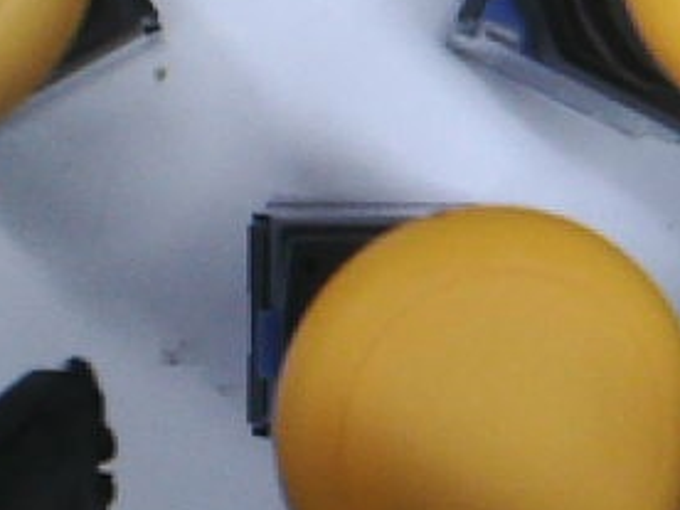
The vector from the surface at x=144, y=25 to the surface at x=232, y=353 has a length of 5.2 centimeters.
Measured point to point, the surface at x=555, y=272 and the surface at x=530, y=336 are 0.6 centimeters apart.
The surface at x=555, y=272 appears at a camera distance of 10.5 centimeters.
A straight line from the surface at x=592, y=291 to the surface at x=38, y=121 would be 9.5 centimeters long.
Measured from the camera, the surface at x=144, y=25 is 15.0 centimeters away.
